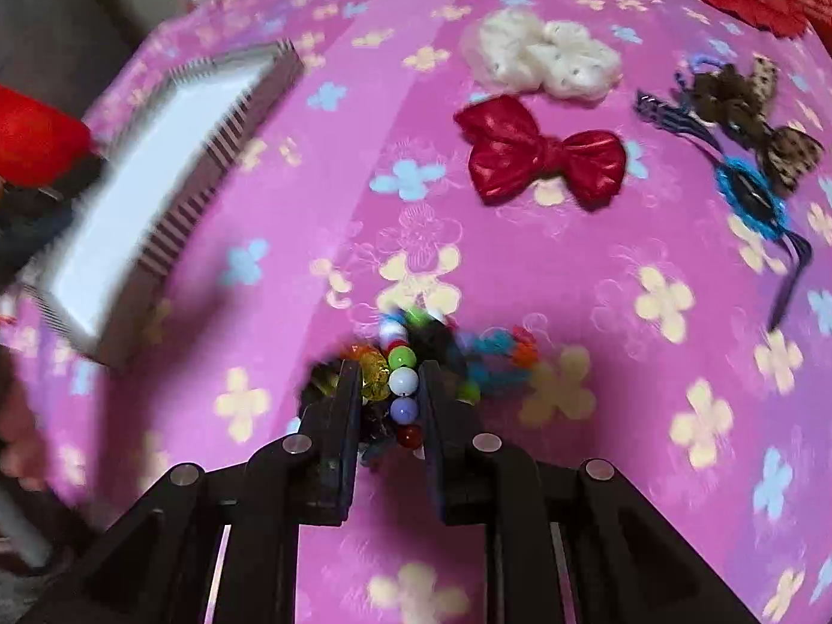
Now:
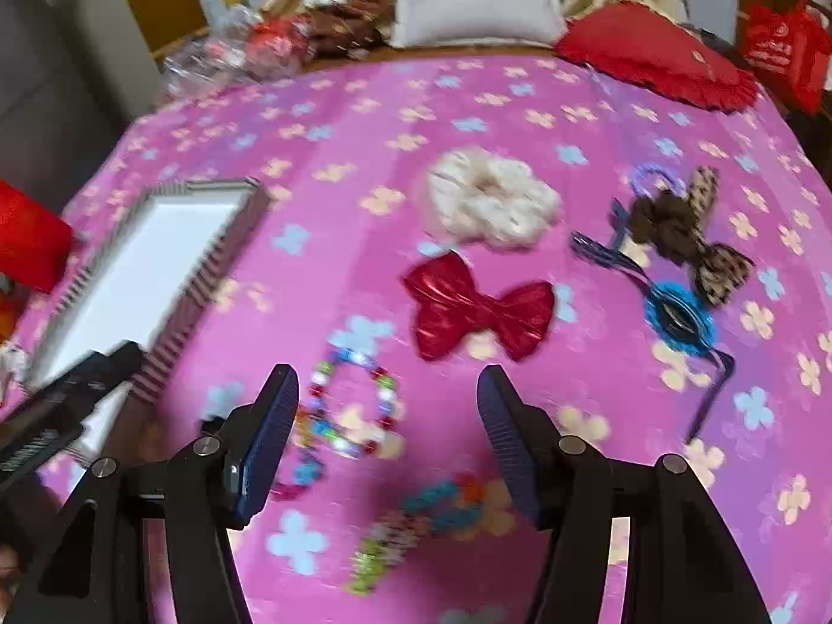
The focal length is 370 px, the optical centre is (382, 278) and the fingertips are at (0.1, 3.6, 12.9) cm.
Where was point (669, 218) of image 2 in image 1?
[734, 96]
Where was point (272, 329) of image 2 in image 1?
[305, 182]
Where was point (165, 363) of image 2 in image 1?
[181, 229]
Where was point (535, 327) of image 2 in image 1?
[611, 172]
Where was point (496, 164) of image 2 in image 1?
[551, 25]
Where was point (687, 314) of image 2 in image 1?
[762, 190]
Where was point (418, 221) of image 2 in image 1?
[469, 73]
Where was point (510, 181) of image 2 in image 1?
[568, 40]
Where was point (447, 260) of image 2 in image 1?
[506, 102]
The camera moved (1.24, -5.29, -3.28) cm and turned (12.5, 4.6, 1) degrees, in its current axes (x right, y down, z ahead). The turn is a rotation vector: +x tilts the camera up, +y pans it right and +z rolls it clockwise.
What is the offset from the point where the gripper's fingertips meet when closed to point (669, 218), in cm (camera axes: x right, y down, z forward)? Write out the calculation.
In image 1: (734, 96)
Lens distortion: too large to triangulate
Depth by eye: about 23.3 cm
Right of the camera: about 23.5 cm
Down from the camera: about -5.0 cm
Offset = (right, down, depth) - fingertips = (23.5, -5.0, 23.3) - (0.1, 3.6, 12.9) = (23.4, -8.6, 10.4) cm
Between the fingers? no
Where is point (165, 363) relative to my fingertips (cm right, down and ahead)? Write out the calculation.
In image 1: (181, 229)
Lens distortion: too large to triangulate
Depth by eye: about 27.0 cm
Right of the camera: about -18.4 cm
Down from the camera: about 7.2 cm
Offset = (right, down, depth) - fingertips = (-18.4, 7.2, 27.0) - (0.1, 3.6, 12.9) = (-18.5, 3.6, 14.1) cm
Between the fingers? no
